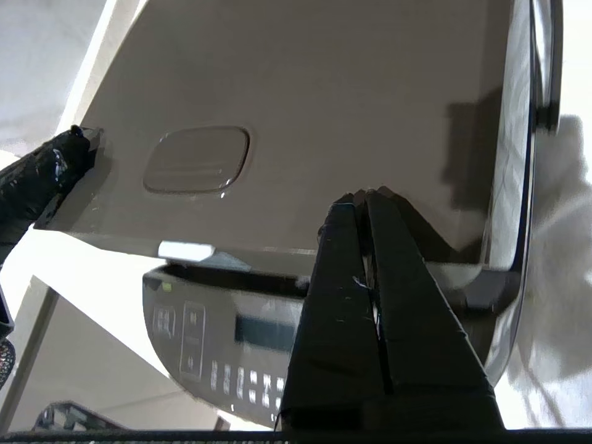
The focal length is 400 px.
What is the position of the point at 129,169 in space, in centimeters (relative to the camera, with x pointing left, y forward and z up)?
(8.0, 20.2, 2.6)

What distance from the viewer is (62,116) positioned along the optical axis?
71.7cm

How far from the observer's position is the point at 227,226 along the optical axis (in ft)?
0.53

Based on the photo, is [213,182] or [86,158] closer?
[213,182]

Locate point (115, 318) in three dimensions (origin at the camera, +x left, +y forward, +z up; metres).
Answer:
(0.252, 0.583, -0.136)

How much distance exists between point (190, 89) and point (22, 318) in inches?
28.00

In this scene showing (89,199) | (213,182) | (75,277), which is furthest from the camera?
(75,277)

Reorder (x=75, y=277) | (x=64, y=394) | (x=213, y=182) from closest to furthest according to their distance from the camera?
(x=213, y=182), (x=75, y=277), (x=64, y=394)

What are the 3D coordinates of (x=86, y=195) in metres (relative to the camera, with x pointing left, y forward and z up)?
(0.107, 0.215, 0.014)

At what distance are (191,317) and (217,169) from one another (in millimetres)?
122

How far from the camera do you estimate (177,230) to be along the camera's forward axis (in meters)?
0.17

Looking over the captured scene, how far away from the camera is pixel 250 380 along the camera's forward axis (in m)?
0.23

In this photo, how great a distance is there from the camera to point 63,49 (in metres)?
0.69

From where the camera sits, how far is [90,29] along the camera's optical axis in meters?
0.71

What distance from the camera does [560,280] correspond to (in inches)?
11.12

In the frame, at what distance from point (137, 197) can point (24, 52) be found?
0.63 metres

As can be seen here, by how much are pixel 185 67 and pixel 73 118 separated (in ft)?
2.00

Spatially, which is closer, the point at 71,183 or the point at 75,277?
the point at 71,183

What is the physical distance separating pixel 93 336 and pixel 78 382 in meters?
0.09

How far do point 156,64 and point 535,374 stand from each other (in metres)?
0.33

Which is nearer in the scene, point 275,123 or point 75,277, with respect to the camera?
point 275,123

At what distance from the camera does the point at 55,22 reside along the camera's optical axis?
67.0 centimetres

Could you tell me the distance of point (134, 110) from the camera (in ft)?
0.72
